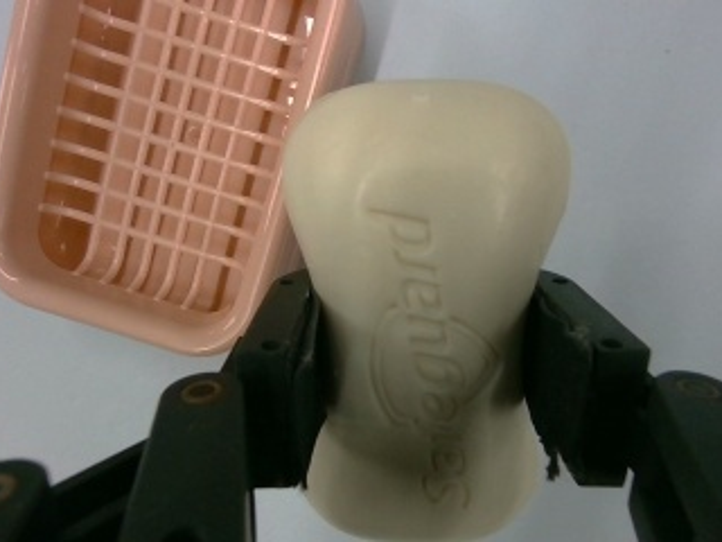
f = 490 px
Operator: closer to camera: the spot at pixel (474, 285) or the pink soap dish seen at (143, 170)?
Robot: spot at pixel (474, 285)
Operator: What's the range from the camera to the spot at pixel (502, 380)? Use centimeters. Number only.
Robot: 9
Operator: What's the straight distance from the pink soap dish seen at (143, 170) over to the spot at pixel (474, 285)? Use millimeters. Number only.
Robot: 117
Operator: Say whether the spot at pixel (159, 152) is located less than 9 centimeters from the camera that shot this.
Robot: no
